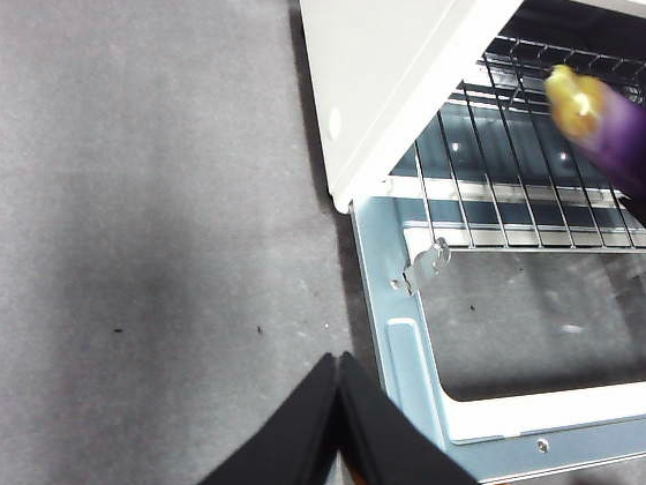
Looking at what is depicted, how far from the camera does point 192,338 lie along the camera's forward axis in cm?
28.8

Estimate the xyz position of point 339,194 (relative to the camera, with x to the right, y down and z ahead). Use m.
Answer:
(0.010, -0.029, 0.313)

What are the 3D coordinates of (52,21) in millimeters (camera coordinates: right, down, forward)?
(-178, -145, 351)

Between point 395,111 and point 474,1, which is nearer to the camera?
point 474,1

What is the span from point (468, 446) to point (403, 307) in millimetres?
77

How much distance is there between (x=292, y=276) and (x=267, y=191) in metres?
0.062

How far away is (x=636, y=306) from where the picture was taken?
1.321 ft

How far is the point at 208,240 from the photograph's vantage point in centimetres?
31.6

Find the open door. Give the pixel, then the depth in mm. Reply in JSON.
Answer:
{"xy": [515, 426], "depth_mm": 275}

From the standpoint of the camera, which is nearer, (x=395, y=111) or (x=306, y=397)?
(x=306, y=397)

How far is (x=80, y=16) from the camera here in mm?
360

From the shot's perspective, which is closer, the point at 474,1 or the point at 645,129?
the point at 474,1

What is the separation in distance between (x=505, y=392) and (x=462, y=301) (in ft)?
0.206

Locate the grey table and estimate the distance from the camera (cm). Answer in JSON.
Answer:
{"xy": [135, 253], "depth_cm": 29.9}

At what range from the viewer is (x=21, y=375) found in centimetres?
25.6

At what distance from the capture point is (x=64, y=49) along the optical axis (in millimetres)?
345

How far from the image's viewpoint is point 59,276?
0.282 m

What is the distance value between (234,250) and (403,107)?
13.7 cm

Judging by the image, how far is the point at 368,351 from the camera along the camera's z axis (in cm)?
31.7
